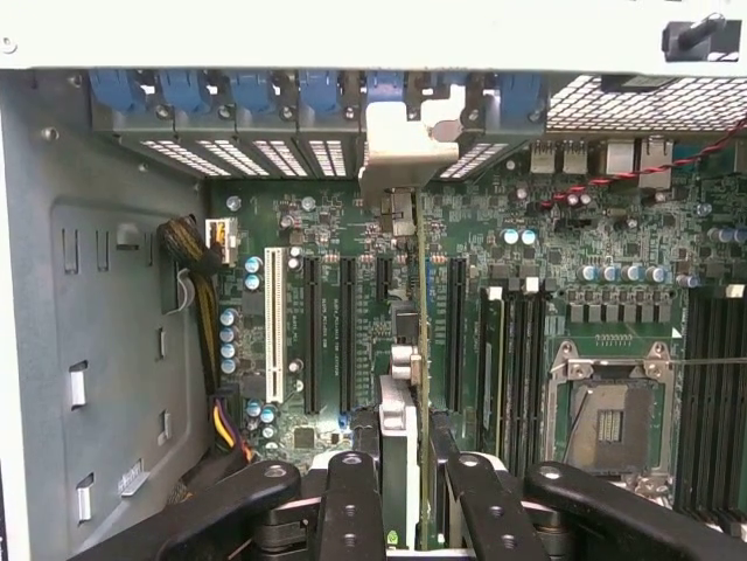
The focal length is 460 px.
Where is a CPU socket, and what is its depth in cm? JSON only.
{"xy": [613, 421], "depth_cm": 27.1}
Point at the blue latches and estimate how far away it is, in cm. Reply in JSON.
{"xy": [263, 91], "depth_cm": 13.6}
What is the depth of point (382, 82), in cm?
13.5
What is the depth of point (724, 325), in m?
0.268
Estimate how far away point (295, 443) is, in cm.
26.9
